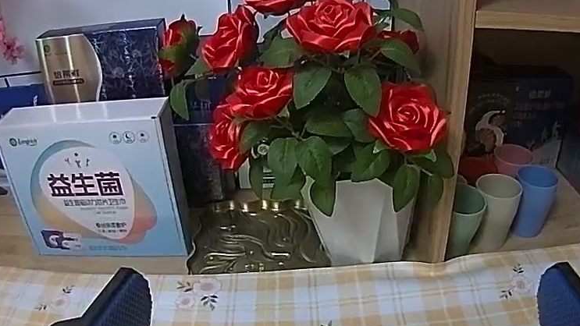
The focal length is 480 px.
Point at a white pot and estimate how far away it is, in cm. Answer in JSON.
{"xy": [364, 230], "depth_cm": 60.3}
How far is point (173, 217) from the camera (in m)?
0.660
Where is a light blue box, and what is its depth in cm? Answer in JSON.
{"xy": [94, 170], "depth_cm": 60.9}
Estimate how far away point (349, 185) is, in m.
0.551
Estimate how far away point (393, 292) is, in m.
0.589
